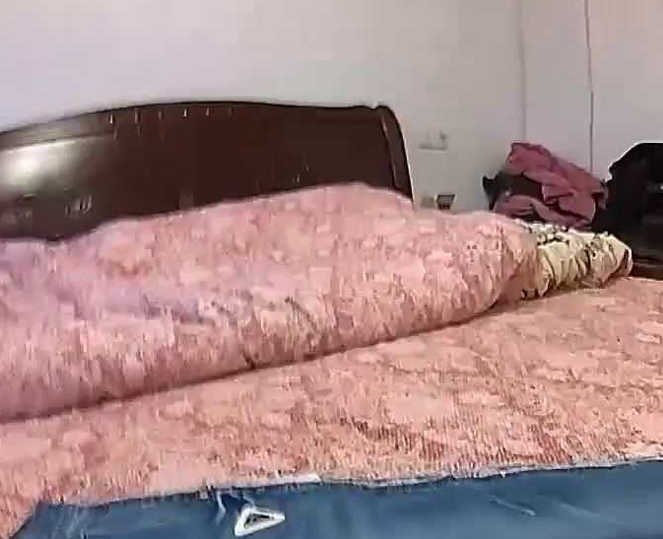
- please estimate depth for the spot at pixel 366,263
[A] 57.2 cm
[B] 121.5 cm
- B
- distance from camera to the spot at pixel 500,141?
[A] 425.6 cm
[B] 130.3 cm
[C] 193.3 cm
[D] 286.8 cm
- D
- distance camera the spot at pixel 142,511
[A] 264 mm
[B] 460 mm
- B
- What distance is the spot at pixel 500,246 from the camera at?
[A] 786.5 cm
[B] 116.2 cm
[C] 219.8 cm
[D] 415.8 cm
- B
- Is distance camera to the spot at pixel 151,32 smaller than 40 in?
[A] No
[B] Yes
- A
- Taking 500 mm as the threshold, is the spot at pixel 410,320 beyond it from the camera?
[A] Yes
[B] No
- A
